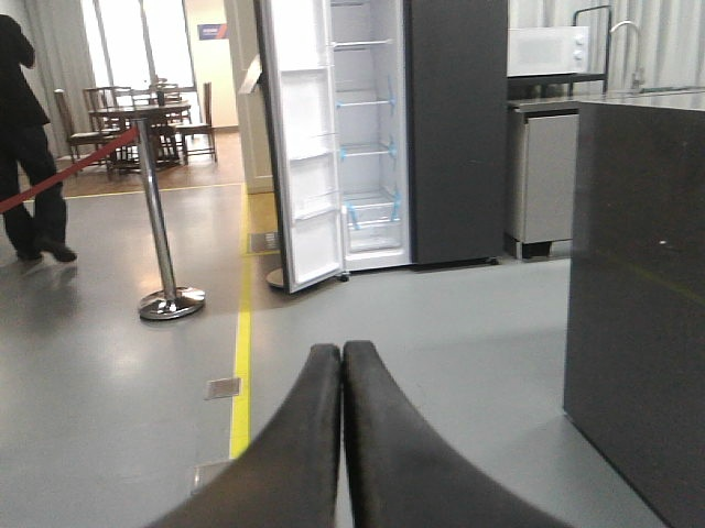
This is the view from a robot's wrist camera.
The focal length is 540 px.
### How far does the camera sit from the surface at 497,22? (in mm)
2465

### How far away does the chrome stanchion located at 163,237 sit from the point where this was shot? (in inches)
95.0

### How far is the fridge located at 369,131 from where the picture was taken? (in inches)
118.7

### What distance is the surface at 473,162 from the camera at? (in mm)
2624

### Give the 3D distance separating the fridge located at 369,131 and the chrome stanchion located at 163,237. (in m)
1.263

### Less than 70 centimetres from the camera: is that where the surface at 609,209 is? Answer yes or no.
No.

